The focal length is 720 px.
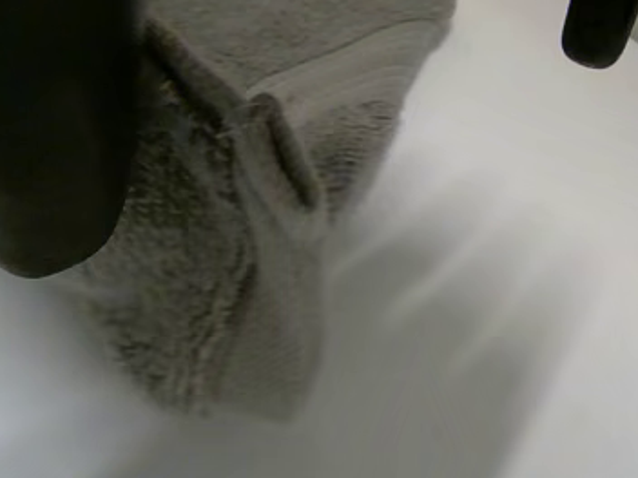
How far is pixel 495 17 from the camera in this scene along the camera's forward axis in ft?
1.709

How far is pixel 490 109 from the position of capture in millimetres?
435

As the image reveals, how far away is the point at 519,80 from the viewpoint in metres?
0.469

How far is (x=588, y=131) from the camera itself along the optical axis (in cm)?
45.5

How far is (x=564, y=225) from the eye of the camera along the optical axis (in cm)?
38.8

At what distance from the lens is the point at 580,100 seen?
47.9 centimetres

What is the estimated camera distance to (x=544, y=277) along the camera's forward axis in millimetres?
358
